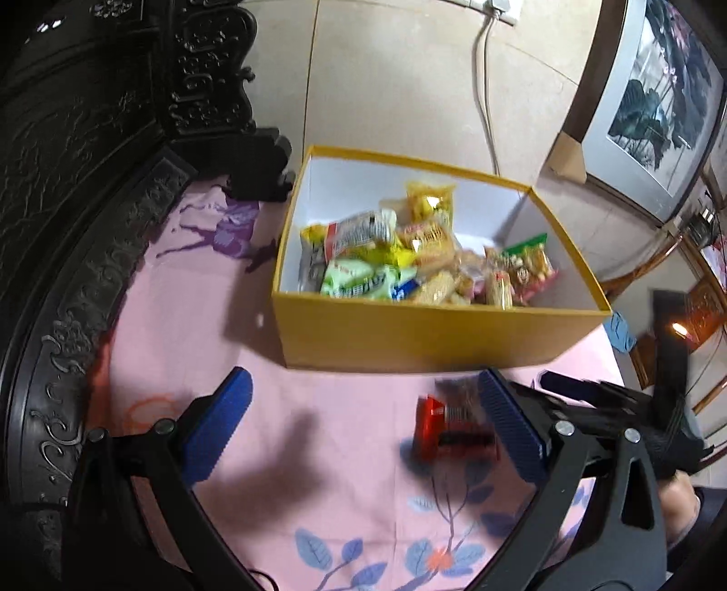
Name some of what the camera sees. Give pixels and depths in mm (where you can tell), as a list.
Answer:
- framed painting (659, 100)
- hanging cable (483, 91)
- pink floral cloth (181, 318): 262 mm
- red packet (450, 432): 217 mm
- yellow box (431, 337): 204 mm

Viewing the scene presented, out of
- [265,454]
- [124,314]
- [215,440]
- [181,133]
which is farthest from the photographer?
[181,133]

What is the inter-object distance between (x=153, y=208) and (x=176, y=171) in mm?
85

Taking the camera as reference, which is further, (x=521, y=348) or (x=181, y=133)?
(x=181, y=133)

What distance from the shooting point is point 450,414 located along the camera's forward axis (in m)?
0.23

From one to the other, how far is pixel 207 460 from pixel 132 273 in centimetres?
26.0

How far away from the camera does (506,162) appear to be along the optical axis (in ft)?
1.49

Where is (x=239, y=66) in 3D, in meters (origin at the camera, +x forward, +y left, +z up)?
(0.245, 0.159, 0.285)

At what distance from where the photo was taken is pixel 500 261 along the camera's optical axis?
33.6 centimetres

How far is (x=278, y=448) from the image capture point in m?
0.20

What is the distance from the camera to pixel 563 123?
1.202 feet

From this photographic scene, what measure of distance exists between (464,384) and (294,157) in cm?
43.7

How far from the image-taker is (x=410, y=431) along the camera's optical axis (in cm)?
23.2

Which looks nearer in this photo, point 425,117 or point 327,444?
point 327,444

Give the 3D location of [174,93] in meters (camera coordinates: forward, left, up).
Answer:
(0.246, 0.260, 0.271)

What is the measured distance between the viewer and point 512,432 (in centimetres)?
7.6

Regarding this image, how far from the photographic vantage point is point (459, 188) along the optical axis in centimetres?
34.9

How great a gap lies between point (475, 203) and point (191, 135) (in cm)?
43.0
